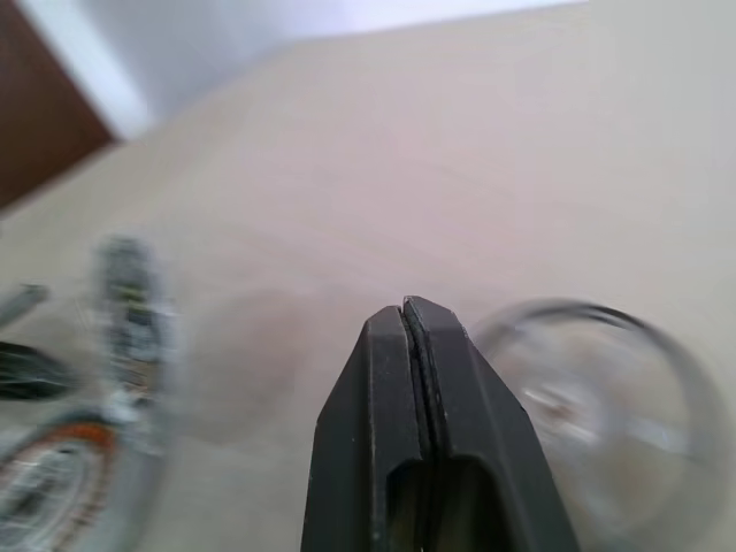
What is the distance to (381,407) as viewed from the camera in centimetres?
6.3

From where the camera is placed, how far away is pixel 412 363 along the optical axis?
0.239ft

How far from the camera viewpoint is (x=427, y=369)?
7.0 centimetres

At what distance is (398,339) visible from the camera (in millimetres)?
76

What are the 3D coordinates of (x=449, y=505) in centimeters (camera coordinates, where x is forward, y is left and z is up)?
(6.1, -1.2, -3.1)

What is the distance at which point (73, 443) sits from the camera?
0.699ft

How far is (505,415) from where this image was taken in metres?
0.064

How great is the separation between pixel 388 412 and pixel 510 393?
0.063 feet

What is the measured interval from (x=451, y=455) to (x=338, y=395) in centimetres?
2.0

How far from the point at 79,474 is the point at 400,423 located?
0.203 metres

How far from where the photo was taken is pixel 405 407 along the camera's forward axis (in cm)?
6.3

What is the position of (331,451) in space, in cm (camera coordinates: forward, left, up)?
(6.2, 0.4, -2.4)

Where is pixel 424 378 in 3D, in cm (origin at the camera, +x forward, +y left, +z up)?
(6.9, -0.9, -1.5)

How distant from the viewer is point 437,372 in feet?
0.223

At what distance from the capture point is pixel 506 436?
6.1cm
